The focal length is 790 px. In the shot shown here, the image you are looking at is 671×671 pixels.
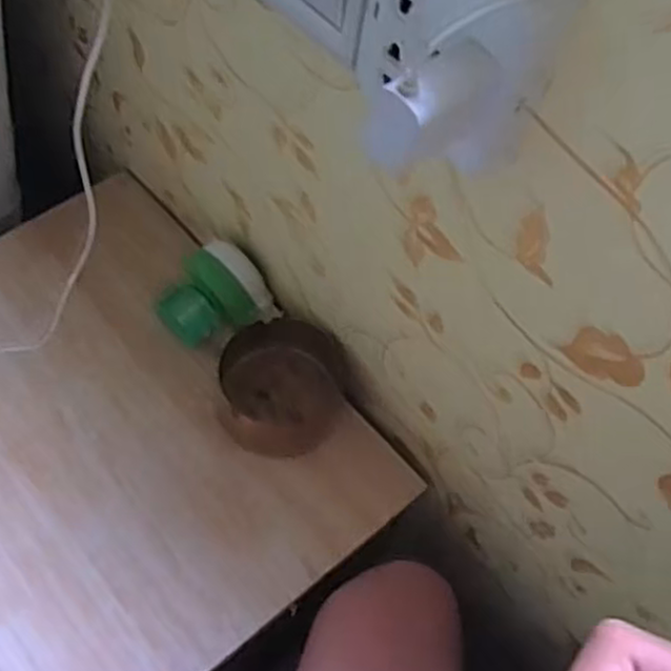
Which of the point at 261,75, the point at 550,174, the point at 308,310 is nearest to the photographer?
the point at 550,174

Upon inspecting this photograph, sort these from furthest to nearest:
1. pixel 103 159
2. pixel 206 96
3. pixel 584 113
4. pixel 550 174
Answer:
1. pixel 103 159
2. pixel 206 96
3. pixel 550 174
4. pixel 584 113

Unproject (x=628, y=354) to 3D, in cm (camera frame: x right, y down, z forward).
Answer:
(13.7, 1.0, 38.1)

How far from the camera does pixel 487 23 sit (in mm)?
309

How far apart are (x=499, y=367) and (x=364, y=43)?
0.638 ft

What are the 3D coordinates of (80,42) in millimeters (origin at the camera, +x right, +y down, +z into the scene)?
(-207, -237, 644)

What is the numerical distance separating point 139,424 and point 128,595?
0.128 meters

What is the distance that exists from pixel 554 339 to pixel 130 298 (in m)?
0.358

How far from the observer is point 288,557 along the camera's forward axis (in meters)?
0.548

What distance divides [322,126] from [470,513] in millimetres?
302

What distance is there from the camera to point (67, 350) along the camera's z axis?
1.975 ft

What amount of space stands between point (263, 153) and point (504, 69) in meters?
0.245

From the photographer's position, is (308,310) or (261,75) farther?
(308,310)

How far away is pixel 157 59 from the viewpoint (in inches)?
22.39

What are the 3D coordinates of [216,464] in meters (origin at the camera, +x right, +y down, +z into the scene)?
(-0.089, 0.096, 0.579)

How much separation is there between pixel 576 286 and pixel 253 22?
0.242 m

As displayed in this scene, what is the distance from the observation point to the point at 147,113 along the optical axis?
0.627 m

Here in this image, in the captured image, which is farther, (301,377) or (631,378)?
(301,377)

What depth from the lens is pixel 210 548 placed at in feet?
1.791

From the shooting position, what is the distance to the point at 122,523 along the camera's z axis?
0.552 metres

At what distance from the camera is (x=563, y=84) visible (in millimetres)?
327

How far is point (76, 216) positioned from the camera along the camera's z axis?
0.677 m

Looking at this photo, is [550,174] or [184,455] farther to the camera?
[184,455]
